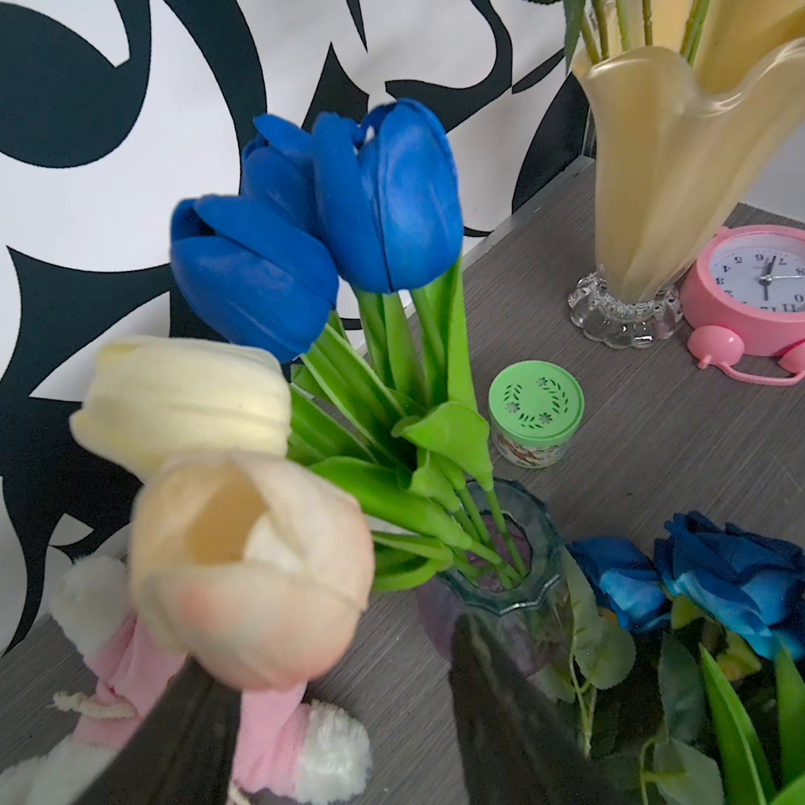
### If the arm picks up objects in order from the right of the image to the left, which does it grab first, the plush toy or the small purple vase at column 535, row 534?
The small purple vase

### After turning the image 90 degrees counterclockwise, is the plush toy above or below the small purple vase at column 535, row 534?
Below

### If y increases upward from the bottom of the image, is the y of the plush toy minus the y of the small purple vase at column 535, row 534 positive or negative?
Negative

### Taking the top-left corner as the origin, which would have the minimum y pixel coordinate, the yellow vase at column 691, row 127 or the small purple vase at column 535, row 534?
The yellow vase

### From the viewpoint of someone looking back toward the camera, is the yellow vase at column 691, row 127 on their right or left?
Left

